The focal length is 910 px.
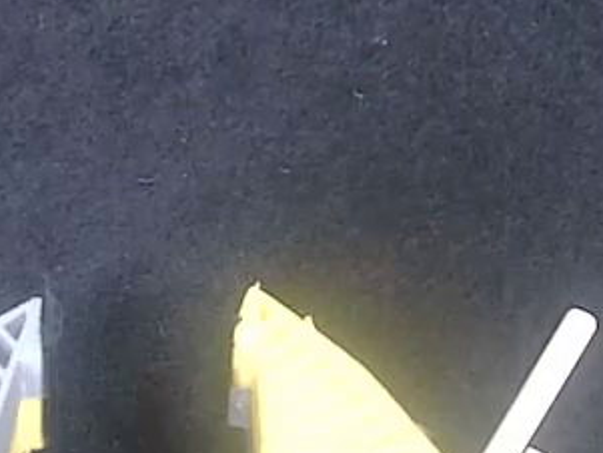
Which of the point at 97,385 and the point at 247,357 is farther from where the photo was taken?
the point at 97,385

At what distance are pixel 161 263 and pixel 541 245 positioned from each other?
2.75 inches

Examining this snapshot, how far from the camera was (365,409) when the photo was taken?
0.108 meters

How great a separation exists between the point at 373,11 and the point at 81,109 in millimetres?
52

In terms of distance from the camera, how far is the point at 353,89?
0.156 meters

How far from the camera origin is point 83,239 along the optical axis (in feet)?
0.463

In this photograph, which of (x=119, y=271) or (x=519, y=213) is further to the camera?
(x=519, y=213)

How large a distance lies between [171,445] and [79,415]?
0.054 feet

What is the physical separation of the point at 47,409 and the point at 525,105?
9.8cm

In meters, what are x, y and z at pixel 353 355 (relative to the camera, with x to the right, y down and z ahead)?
(0.009, 0.022, 0.161)

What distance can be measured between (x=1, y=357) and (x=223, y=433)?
5.0cm

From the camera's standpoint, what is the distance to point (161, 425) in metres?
0.149

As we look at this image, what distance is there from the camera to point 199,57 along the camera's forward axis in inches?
5.72

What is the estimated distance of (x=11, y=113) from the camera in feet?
0.442

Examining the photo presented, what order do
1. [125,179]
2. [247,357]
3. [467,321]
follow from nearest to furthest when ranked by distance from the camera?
1. [247,357]
2. [125,179]
3. [467,321]

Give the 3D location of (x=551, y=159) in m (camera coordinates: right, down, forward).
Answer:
(0.044, -0.012, 0.172)

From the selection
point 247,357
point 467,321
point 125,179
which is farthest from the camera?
point 467,321

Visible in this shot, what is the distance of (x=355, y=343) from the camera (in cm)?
16.1

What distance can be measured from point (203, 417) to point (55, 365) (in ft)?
0.087

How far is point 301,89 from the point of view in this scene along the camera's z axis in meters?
0.153

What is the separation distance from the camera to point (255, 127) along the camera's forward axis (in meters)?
0.150

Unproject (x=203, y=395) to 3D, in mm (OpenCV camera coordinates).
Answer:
(-16, 28, 151)

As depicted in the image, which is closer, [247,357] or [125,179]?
[247,357]
